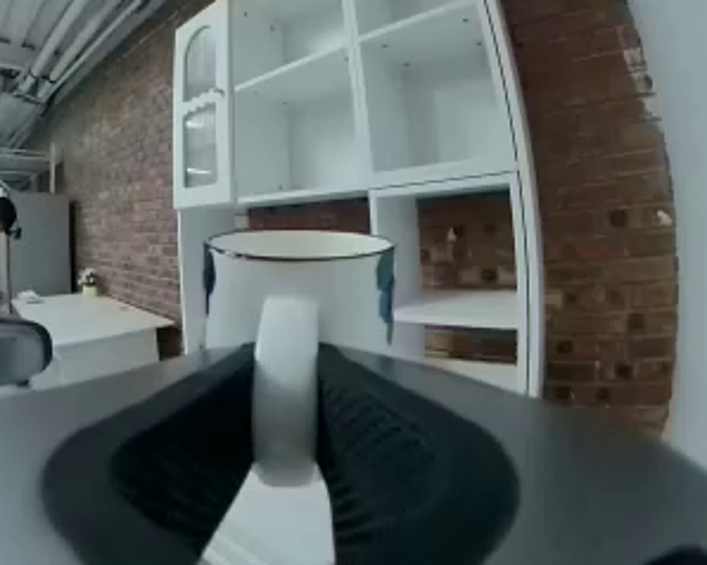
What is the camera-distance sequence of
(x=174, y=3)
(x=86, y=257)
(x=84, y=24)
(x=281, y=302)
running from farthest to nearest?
(x=86, y=257), (x=84, y=24), (x=174, y=3), (x=281, y=302)

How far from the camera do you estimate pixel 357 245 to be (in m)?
0.159

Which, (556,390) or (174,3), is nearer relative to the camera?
(556,390)

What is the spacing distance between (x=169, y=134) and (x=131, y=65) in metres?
0.790

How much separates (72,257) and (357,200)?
276.8 centimetres

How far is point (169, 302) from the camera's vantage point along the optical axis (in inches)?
68.02

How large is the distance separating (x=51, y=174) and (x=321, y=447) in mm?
3899

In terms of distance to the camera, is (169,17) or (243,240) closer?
(243,240)

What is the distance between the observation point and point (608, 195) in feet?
2.491

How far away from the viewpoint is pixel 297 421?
0.361 ft

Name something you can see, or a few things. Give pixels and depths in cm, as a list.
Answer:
- cup (300, 286): 11.8 cm
- handle (285, 421): 10.9 cm

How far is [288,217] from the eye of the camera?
1.236 meters

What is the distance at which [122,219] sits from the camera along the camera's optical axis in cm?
193.9

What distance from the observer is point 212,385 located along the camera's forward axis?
87 mm

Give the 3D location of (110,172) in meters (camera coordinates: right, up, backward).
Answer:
(-1.626, 0.661, -1.979)

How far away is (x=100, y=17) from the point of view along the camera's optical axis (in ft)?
4.707

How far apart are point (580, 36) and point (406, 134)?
1.658ft

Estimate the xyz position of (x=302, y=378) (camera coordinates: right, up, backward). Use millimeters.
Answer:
(-14, -29, -109)
